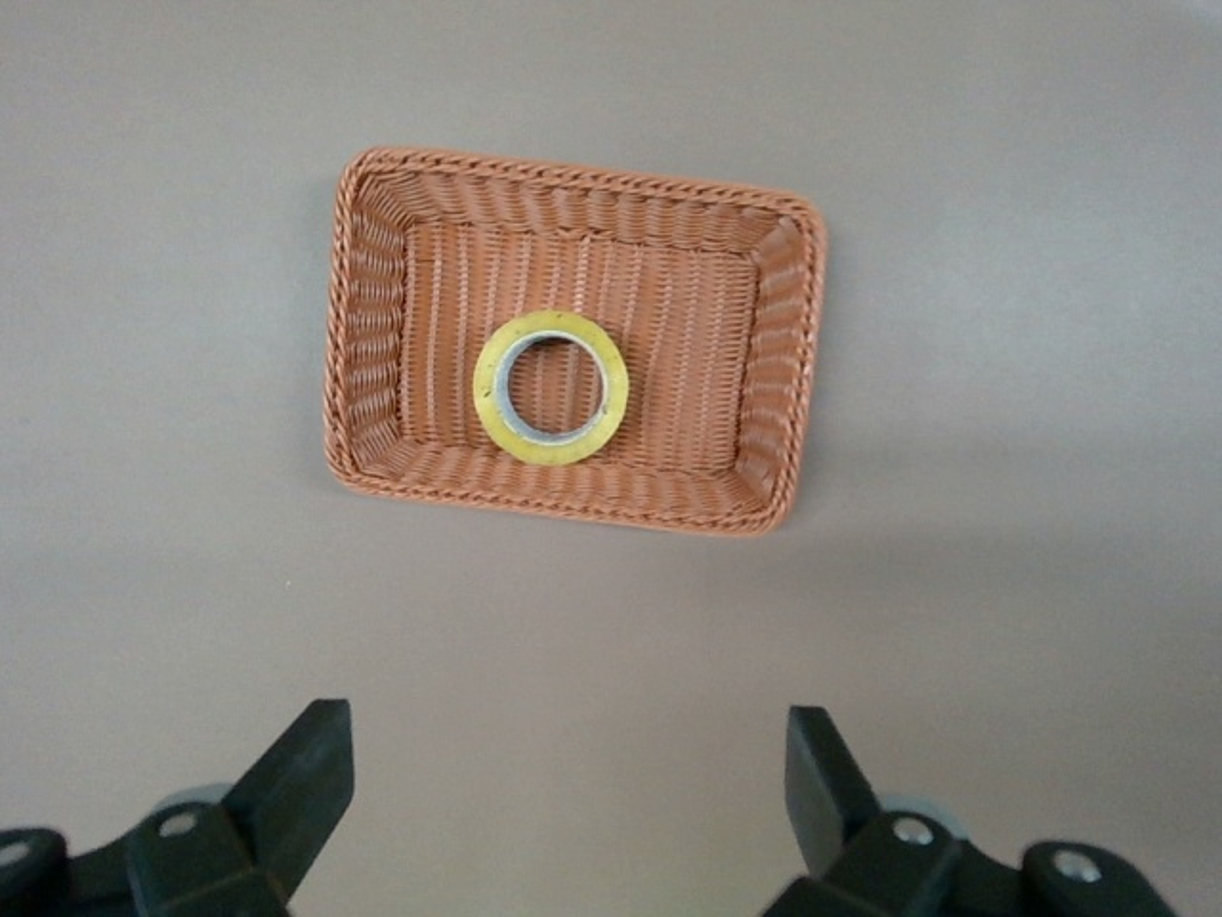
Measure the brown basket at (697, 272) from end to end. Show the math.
Real size ≈ 34.3 cm
Edge pixels: (331, 313), (811, 369)
Size in the image = √((811 − 331)² + (369 − 313)²) = 483 px
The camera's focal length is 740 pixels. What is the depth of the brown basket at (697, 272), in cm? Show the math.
Distance = focal length × real size / size in the image = 740 × 34.3 / 483 = 52.6 cm
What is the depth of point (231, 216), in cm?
57.4
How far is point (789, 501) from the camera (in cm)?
53.8
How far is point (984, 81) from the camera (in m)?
0.559
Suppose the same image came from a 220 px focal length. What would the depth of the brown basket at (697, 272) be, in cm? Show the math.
Distance = focal length × real size / size in the image = 220 × 34.3 / 483 = 15.6 cm
